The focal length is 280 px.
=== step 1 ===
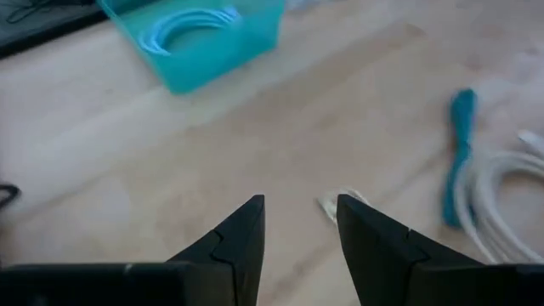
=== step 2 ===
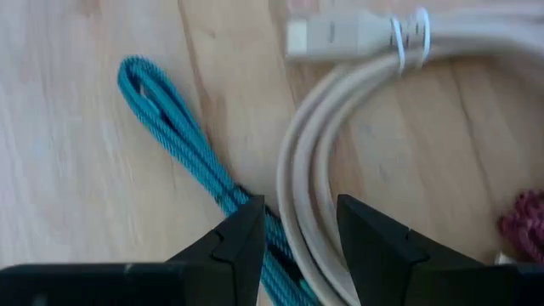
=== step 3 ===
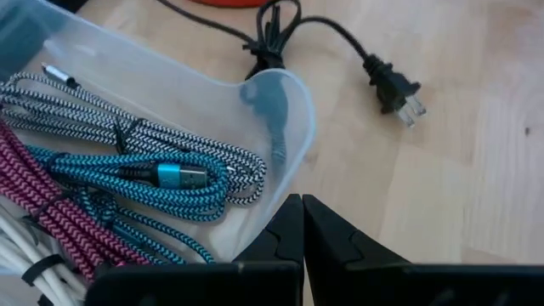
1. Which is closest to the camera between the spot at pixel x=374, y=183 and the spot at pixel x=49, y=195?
spot at pixel x=49, y=195
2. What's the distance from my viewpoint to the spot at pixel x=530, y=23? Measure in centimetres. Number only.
21.5
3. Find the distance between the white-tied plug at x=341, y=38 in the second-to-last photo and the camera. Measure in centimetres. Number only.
11.6
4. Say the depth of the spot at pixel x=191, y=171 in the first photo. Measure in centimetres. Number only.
29.3
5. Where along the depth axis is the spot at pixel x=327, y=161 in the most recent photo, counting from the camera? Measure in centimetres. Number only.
16.8
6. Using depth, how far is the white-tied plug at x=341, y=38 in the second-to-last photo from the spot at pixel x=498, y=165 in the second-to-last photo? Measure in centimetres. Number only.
8.5
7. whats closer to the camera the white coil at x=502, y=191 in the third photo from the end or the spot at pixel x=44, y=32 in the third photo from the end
white coil at x=502, y=191 in the third photo from the end
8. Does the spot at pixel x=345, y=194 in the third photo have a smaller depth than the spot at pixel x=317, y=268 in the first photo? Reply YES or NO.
YES
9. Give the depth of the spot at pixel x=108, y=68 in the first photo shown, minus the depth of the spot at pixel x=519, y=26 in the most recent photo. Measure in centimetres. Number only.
18.2
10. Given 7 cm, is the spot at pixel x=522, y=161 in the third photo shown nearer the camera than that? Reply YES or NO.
NO
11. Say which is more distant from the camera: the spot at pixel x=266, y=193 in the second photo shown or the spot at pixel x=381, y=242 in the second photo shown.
spot at pixel x=266, y=193 in the second photo shown
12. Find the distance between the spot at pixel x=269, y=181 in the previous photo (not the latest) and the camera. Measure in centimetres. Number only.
13.1
